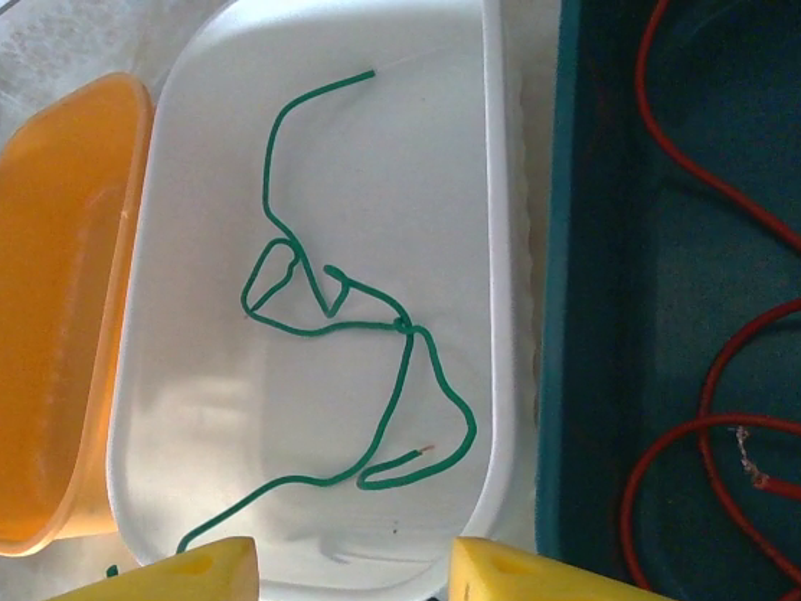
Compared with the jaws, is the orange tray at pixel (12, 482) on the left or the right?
left
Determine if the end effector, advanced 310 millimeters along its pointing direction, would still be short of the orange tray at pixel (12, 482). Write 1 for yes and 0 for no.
0
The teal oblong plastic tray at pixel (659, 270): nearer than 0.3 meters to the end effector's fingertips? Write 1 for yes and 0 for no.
1
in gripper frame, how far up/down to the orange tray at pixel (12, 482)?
145 millimeters down
